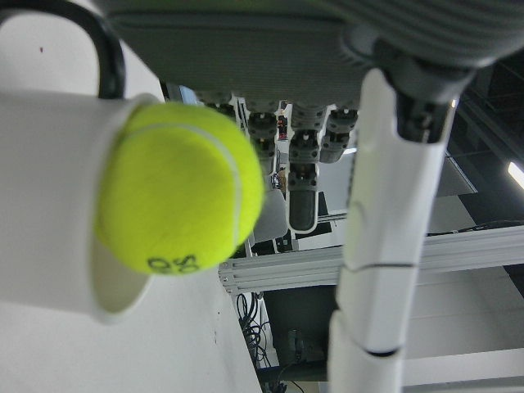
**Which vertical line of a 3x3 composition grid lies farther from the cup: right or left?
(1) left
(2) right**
2

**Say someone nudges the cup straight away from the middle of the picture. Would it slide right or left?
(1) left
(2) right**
1

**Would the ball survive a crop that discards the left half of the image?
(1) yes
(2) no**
2

